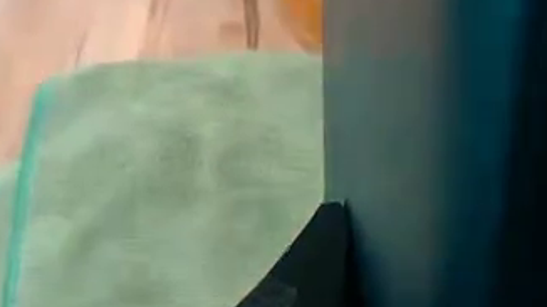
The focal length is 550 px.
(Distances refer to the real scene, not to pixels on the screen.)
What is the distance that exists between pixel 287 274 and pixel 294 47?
0.286m

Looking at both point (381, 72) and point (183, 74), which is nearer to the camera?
point (381, 72)

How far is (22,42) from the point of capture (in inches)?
13.52

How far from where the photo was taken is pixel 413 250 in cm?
6.5

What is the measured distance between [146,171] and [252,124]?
0.064 metres

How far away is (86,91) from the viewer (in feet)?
1.069

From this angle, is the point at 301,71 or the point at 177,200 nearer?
the point at 177,200

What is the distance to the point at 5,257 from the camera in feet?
0.901

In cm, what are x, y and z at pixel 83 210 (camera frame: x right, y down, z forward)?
(-9.6, 2.9, 28.8)

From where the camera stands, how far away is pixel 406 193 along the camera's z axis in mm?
68

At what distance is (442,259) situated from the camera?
56 millimetres

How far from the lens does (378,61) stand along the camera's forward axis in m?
0.083

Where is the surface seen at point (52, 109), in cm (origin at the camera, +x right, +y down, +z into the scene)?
(-12.4, -2.5, 31.9)

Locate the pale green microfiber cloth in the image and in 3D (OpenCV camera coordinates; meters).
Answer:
[151, 198], at (-0.063, 0.024, 0.292)

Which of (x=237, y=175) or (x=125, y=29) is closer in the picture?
(x=237, y=175)

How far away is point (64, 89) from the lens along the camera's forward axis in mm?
326

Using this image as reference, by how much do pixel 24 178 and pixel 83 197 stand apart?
0.033 meters

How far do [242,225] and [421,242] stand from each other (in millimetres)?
227
